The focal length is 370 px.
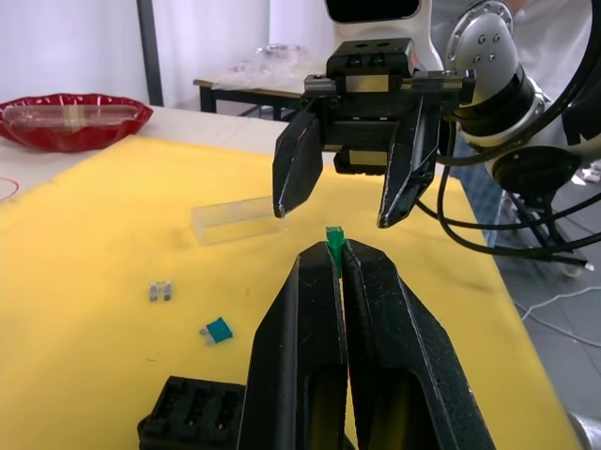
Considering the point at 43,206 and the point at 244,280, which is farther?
the point at 43,206

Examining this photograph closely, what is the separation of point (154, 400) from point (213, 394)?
0.052 meters

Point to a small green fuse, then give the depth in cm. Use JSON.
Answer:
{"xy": [334, 244], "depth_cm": 9.8}

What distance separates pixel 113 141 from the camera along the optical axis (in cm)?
60.2

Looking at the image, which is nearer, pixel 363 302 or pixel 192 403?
pixel 363 302

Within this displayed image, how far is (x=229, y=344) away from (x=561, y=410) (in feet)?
0.714

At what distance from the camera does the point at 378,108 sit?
0.574 ft

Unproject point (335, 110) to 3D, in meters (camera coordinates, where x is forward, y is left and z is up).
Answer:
(0.185, -0.019, 0.056)

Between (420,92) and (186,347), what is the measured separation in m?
0.213

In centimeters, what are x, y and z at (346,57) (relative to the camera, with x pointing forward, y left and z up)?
(17.4, -2.3, 7.8)

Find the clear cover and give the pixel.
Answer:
(238, 220)

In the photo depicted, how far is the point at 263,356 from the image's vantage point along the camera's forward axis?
6.3 centimetres

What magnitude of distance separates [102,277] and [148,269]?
37mm

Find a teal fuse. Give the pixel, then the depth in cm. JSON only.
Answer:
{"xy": [217, 330], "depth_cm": 26.1}

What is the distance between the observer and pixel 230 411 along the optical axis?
182 millimetres

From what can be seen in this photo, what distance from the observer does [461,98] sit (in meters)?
0.166

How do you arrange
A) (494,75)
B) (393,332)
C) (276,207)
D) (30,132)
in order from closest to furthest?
1. (393,332)
2. (276,207)
3. (494,75)
4. (30,132)

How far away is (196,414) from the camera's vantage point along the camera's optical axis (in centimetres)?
18.1

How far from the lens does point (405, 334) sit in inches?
2.45

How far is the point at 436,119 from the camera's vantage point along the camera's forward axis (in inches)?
6.22

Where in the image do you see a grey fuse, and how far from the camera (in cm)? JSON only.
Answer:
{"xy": [162, 291], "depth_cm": 29.7}
